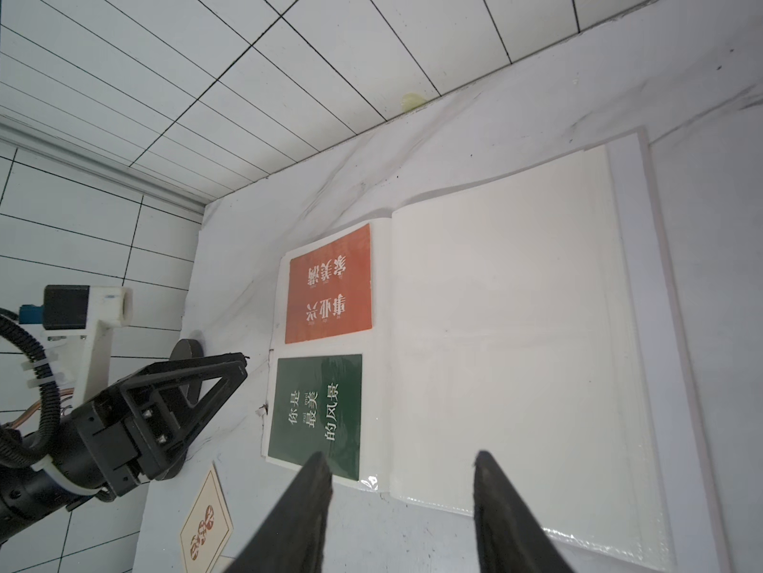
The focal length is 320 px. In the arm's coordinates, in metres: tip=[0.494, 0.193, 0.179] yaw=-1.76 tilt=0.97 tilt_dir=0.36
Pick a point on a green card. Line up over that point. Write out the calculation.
Green card: pixel (318, 383)
Where the gripper would land: (543, 432)
Error right in the picture ≈ -0.223 m
Error up in the picture ≈ 0.034 m
Picture right, in the arm's axes = (cos(yaw), sin(yaw)) = (cos(-1.76), sin(-1.76)) = (-0.188, -0.982)
Picture up, in the arm's axes = (-sin(yaw), cos(yaw)) = (0.982, -0.188)
Move = error right · picture right + error up · picture up = -0.223 · (-0.188, -0.982) + 0.034 · (0.982, -0.188) = (0.075, 0.213) m
Goal = tip + move = (0.494, 0.193) + (0.075, 0.213) = (0.569, 0.406) m
Length of the move = √(0.075² + 0.213²) = 0.226 m
Already lined up (within 0.02 m)? 0.226 ≥ 0.02, so no
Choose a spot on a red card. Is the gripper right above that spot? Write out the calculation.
Red card: pixel (331, 273)
Where the gripper would land: (543, 432)
Error right in the picture ≈ -0.207 m
Error up in the picture ≈ 0.146 m
Picture right, in the arm's axes = (cos(yaw), sin(yaw)) = (cos(-1.76), sin(-1.76)) = (-0.188, -0.982)
Picture up, in the arm's axes = (-sin(yaw), cos(yaw)) = (0.982, -0.188)
Move = error right · picture right + error up · picture up = -0.207 · (-0.188, -0.982) + 0.146 · (0.982, -0.188) = (0.182, 0.176) m
Goal = tip + move = (0.494, 0.193) + (0.182, 0.176) = (0.676, 0.369) m
Length of the move = √(0.182² + 0.176²) = 0.253 m
Lined up (within 0.02 m)? 0.253 ≥ 0.02, so no
